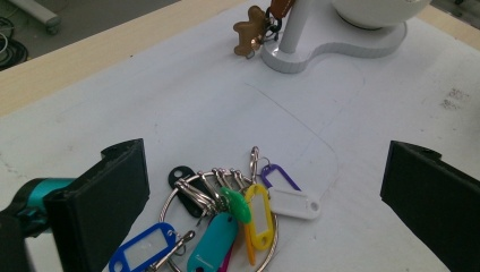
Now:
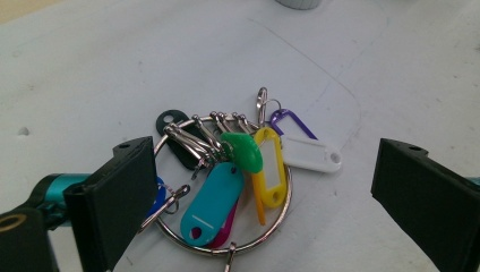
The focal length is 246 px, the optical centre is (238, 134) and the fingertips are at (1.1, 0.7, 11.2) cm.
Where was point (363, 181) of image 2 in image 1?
[339, 226]
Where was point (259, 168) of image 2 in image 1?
[249, 219]
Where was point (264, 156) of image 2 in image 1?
[253, 209]
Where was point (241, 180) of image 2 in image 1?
[236, 227]
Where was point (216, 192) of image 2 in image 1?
[216, 237]
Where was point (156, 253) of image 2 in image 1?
out of view
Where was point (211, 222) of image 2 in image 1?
[211, 263]
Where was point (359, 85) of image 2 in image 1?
[337, 140]
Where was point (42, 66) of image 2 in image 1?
[79, 129]
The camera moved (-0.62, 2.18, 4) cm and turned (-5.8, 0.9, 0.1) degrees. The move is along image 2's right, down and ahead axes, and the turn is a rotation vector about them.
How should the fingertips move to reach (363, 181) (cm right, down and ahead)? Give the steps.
Match in image 1: (339, 226)
Lens distortion: small
Corrected for the turn = (339, 226) rotated by (5.8, -0.9, -0.1) degrees = (332, 198)
Parallax in x = 332 - 363 = -31 px
Pixels from centre = 332 - 238 = 94 px
Depth = (focal length * move right - pixels from centre * move ahead) / parallax = (246 * (-0.62) - 94 * 4) / (-31) = (-152.52 - 376) / (-31) = -528.52 / (-31) = 17.0 cm
Right of the camera = (x - centre x) * depth / focal length = (363 - 238) * 17.0 / 246 = 8.6 cm
Down from the camera = (y - centre y) * depth / focal length = (181 - 134) * 17.0 / 246 = 3.2 cm
Offset = (right, down, depth) - fingertips = (8.6, 3.2, 17.0) - (1.1, 0.7, 11.2) = (7.5, 2.5, 5.8) cm
Is that point where the fingertips would close? no
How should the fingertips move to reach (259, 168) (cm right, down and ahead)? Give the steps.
Match in image 1: (249, 219)
Lens distortion: small
Corrected for the turn = (249, 219) rotated by (5.8, -0.9, -0.1) degrees = (245, 192)
Parallax in y = 192 - 168 = 24 px
Pixels from centre = 192 - 134 = 58 px
Depth = (focal length * move down - pixels from centre * move ahead) / parallax = (246 * 2.18 - 58 * 4) / 24 = (536.28 - 232) / 24 = 304.28 / 24 = 12.7 cm
Right of the camera = (x - centre x) * depth / focal length = (259 - 238) * 12.7 / 246 = 1.1 cm
Down from the camera = (y - centre y) * depth / focal length = (168 - 134) * 12.7 / 246 = 1.8 cm
Offset = (right, down, depth) - fingertips = (1.1, 1.8, 12.7) - (1.1, 0.7, 11.2) = (0.0, 1.1, 1.5) cm
Is that point where the fingertips would close? maybe
